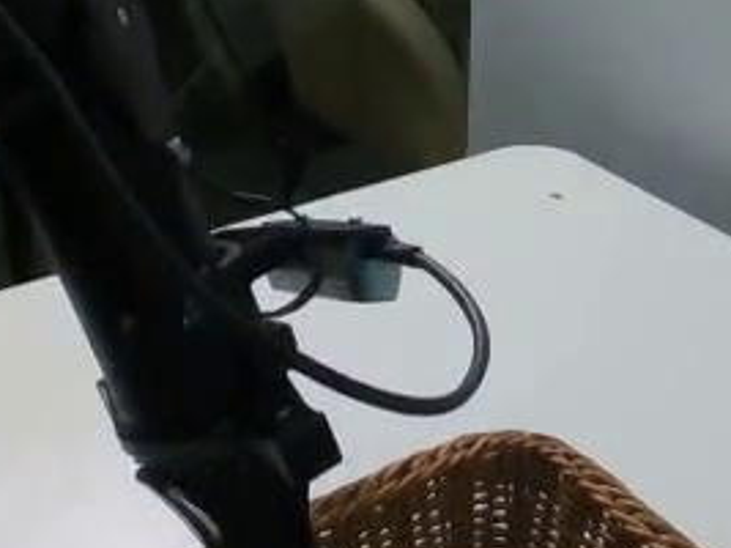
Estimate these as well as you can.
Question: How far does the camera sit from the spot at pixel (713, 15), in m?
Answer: Roughly 1.071m from the viewpoint.

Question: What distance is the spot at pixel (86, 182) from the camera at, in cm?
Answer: 52.7cm.

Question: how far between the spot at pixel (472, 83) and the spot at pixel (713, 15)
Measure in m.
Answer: Approximately 0.302m.

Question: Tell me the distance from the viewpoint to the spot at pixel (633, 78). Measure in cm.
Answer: Maybe 115.9cm.

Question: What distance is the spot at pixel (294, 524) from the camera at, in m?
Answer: About 0.574m from the camera.

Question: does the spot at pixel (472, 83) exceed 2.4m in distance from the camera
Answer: No

